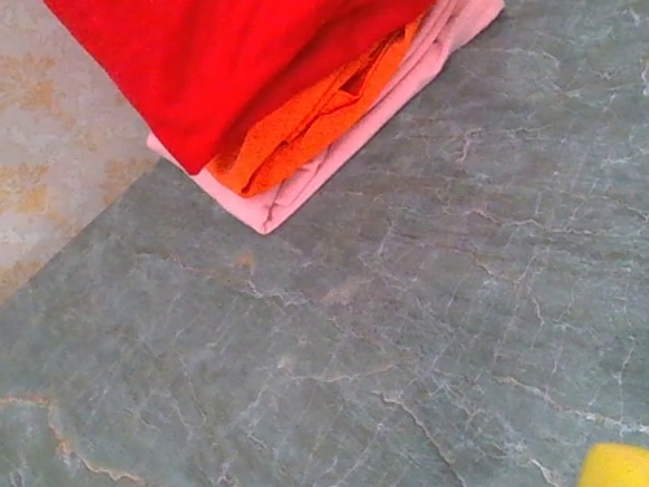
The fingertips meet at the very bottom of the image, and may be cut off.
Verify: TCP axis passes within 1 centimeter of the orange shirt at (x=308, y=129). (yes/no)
No.
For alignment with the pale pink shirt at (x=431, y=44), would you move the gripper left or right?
right
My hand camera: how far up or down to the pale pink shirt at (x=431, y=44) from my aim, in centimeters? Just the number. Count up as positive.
+2.6
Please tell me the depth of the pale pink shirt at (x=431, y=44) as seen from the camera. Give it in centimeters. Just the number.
34.3
